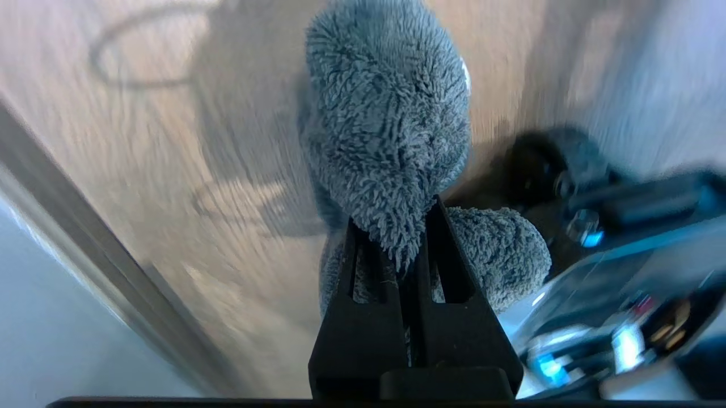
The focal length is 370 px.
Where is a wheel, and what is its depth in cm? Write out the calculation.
Pixel: (543, 176)
Opposite edges: (508, 174), (599, 152)
Apparent span = √((599 − 508)² + (174 − 152)²) = 94 px
Physical span ≈ 12.0 cm
Depth = focal length × physical span ÷ apparent span = 370 × 12.0 ÷ 94 = 47.2 cm
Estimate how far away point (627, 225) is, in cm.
36.7
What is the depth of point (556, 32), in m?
0.457
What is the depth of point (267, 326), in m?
0.679
